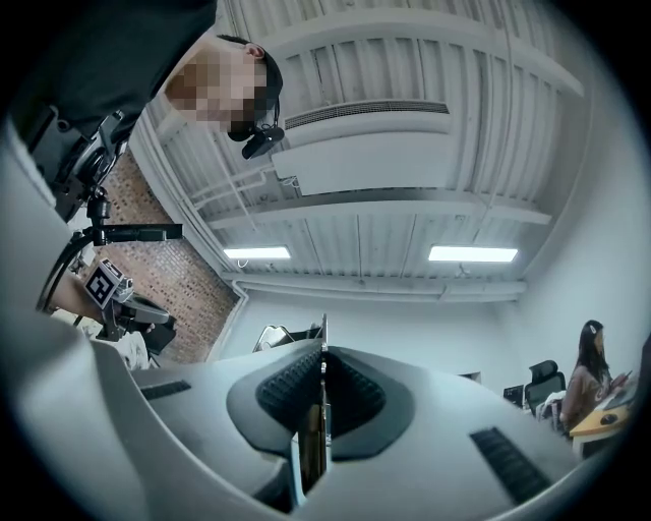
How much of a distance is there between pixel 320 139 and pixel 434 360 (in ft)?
9.944

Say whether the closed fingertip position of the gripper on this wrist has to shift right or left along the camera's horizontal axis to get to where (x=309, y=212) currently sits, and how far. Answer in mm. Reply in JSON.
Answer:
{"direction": "left", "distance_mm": 166}

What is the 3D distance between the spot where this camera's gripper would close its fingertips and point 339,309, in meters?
2.641

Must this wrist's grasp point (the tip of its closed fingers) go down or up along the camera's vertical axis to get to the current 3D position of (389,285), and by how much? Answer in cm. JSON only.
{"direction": "down", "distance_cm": 31.8}

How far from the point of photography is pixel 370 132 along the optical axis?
965 millimetres

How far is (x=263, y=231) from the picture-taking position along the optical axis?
2.386m

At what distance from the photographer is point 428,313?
7.192 feet

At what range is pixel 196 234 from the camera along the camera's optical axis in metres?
2.090

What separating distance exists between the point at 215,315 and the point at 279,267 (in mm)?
1665

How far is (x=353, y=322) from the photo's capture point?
2.400 m

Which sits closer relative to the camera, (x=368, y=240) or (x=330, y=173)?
(x=330, y=173)

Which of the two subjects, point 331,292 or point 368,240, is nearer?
point 368,240

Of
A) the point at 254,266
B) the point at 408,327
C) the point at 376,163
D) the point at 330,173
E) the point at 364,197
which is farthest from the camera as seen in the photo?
the point at 254,266

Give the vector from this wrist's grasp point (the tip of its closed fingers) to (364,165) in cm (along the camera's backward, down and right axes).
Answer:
(-102.7, -82.8, 33.1)

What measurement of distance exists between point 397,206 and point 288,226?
1.516 meters

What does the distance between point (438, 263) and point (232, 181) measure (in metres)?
3.010

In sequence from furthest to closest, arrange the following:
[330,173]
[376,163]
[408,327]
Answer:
[408,327]
[330,173]
[376,163]

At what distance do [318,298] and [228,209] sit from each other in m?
2.214

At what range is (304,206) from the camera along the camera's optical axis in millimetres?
1589

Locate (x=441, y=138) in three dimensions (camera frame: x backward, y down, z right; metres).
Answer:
(-0.811, -0.913, 0.887)

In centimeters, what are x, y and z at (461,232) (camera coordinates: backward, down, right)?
(-159.9, -34.0, 178.0)

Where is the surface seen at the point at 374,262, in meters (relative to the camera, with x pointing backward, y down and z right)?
(-2.351, 0.058, 0.780)

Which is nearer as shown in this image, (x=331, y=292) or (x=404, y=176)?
(x=404, y=176)

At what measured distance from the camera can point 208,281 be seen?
247.0cm

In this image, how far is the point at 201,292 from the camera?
233.1 centimetres

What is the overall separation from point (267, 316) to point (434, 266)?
3081 mm

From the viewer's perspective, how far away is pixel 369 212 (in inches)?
57.28
